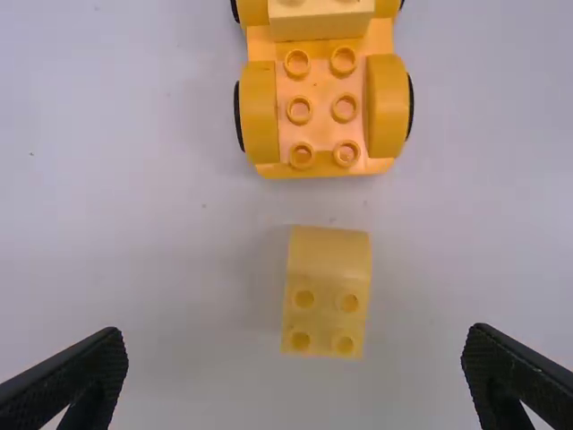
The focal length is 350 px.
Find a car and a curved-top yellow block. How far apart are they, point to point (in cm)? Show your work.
Car: at (322, 116), depth ≈ 12.2 cm
Curved-top yellow block: at (326, 290), depth ≈ 13.3 cm
Difference across the image ≈ 6.3 cm
Depth difference = 13.3 − 12.2 = 1.1 cm
Straight-line distance = √(difference across the image² + depth difference²) = √(6.3² + 1.1²) = 6.4 cm
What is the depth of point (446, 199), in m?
0.148
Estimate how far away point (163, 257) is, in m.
0.153
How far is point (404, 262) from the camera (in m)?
0.151
